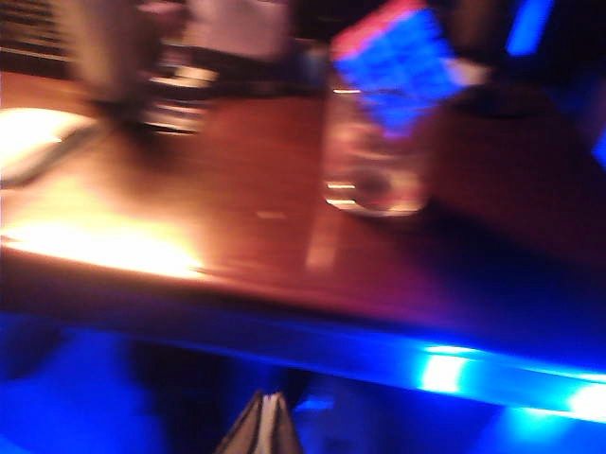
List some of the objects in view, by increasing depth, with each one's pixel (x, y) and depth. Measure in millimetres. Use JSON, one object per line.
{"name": "rubik's cube", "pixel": [397, 56], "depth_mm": 268}
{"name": "clear drinking glass", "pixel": [375, 164], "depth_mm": 310}

